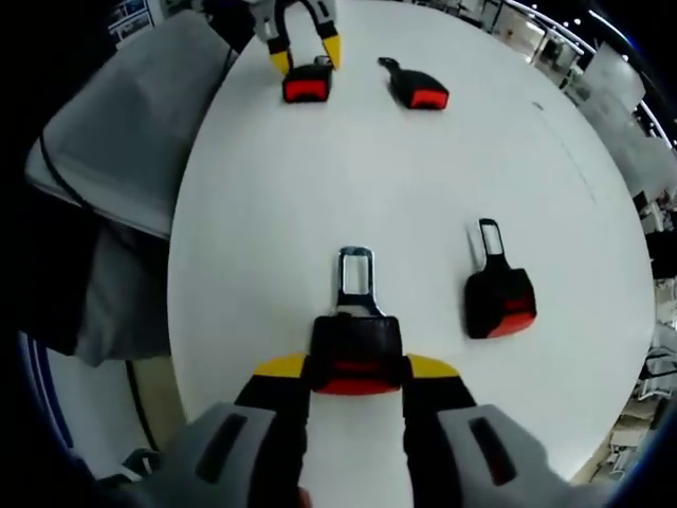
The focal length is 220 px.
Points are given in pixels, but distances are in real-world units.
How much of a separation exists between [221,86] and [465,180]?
35.9 centimetres

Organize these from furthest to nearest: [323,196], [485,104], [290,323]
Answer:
[485,104]
[323,196]
[290,323]

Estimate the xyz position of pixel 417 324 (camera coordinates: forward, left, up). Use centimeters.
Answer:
(13.6, -4.6, -4.2)

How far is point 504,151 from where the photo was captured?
18.8 centimetres

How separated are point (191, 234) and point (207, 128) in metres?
0.141

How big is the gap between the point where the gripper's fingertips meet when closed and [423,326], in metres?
0.051

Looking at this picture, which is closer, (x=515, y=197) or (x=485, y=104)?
(x=515, y=197)

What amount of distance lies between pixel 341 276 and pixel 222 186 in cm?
12.9

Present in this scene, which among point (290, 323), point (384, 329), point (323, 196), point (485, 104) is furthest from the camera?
point (485, 104)

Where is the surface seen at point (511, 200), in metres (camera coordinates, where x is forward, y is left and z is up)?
(0.168, -0.158, 0.057)

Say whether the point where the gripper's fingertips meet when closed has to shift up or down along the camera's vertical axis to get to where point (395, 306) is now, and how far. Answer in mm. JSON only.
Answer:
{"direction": "up", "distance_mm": 32}

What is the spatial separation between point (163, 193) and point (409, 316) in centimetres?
25.3

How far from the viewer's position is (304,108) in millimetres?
195

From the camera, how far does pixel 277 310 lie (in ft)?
0.450

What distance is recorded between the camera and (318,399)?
12.1cm

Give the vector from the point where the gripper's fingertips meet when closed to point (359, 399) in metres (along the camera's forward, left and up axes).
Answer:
(-0.004, -0.004, -0.027)

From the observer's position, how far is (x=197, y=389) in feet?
0.383

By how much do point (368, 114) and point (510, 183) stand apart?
16.1 centimetres

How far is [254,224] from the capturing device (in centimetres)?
15.4

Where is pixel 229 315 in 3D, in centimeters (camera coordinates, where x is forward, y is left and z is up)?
(13.5, 8.1, -3.9)

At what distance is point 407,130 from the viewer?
18.6cm

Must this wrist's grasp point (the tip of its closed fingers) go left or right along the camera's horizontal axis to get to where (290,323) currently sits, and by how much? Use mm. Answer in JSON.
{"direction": "left", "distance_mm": 40}

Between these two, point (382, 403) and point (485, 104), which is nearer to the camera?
point (382, 403)

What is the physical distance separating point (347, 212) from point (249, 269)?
80 millimetres

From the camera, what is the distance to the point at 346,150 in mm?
175

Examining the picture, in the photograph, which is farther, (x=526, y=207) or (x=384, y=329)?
(x=526, y=207)

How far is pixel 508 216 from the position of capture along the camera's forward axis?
162mm
